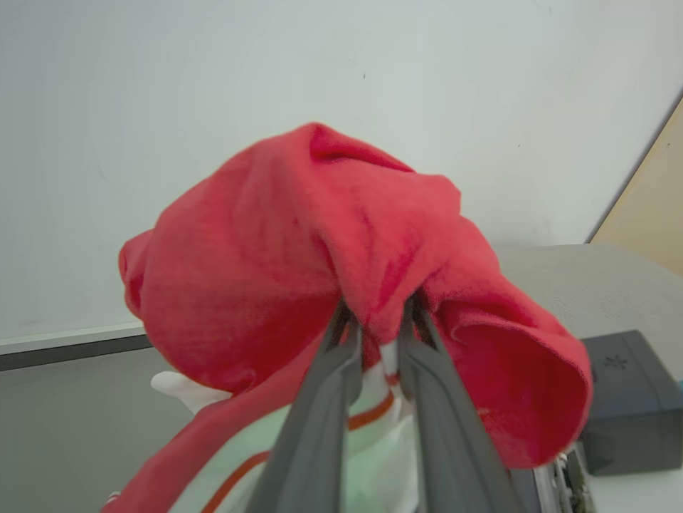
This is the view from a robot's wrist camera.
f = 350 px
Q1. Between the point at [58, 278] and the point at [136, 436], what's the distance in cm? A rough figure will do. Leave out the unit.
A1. 30

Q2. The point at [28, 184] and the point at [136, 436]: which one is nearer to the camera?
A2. point at [28, 184]

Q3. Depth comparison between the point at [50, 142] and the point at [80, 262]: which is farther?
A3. point at [80, 262]

